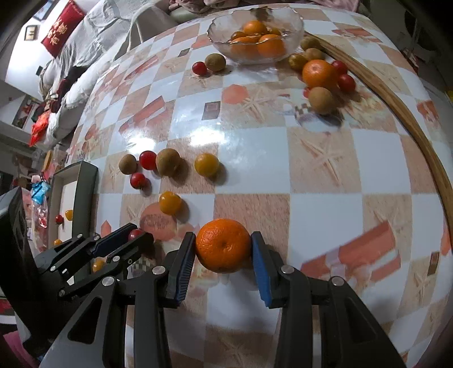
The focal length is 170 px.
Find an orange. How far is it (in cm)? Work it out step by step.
Location: (222, 243)
Edges: (195, 245), (250, 245)
Size in the image = 250 - 195 = 55 px
Physical size ≈ 3.5 cm
Depth = focal length * physical size / size in the image = 170 * 3.5 / 55 = 10.8 cm
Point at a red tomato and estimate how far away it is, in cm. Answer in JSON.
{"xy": [346, 83], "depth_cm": 11.5}
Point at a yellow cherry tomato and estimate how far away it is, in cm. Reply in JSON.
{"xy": [170, 201], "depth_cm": 15.3}
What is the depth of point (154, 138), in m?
0.199
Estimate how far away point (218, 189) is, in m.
0.157
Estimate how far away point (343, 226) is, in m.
0.113
